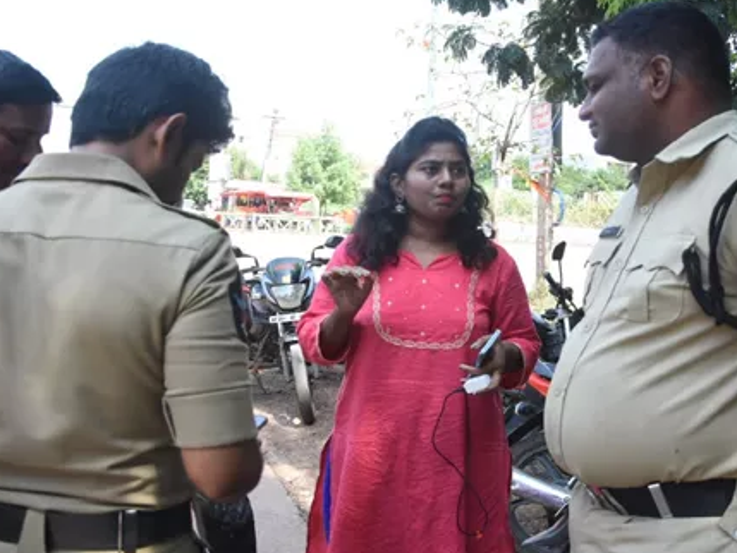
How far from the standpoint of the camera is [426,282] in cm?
228

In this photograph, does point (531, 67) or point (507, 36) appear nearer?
point (531, 67)

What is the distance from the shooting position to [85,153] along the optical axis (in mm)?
1396

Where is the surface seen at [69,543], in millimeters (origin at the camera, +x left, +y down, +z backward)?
(499, 448, -1348)

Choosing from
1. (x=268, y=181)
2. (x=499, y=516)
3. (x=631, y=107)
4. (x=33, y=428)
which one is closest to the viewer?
(x=33, y=428)

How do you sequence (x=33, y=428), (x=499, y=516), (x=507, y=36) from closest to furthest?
(x=33, y=428) → (x=499, y=516) → (x=507, y=36)

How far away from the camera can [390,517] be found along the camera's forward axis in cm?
221

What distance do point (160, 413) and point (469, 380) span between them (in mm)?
947

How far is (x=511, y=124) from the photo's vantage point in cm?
1102

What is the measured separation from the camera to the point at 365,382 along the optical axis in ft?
7.39

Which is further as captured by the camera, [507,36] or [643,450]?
[507,36]

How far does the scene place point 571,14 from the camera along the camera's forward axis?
5.00 metres

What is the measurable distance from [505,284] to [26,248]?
1420 mm

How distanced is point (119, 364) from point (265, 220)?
35.9m

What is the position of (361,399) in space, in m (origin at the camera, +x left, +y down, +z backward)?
(0.02, 0.35, -2.25)

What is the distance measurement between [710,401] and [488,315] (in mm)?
998

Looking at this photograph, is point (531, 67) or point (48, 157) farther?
point (531, 67)

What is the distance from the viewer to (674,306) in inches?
54.0

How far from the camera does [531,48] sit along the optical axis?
5810 mm

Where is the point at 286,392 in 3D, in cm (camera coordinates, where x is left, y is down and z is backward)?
(72, 102, -694)

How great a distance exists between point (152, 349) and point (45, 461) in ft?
0.88

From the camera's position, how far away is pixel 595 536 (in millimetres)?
1517

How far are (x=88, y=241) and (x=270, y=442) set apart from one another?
454 centimetres
